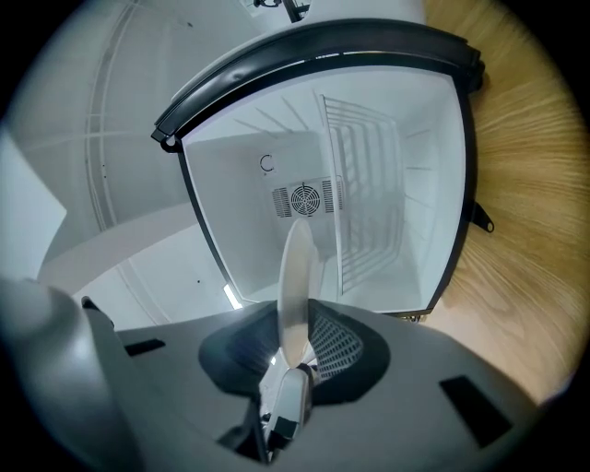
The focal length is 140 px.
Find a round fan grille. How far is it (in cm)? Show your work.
Location: (304, 197)
Opposite edges: (295, 189), (316, 210)
Size in the image = sqrt((316 - 295)^2 + (210 - 189)^2) = 30 px
Physical size ≈ 8.0 cm
Distance from the camera = focal length * physical size / size in the image = 140 * 8.0 / 30 = 37.3 cm
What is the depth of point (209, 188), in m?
0.236
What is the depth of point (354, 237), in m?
0.382
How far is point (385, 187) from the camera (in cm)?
29.5
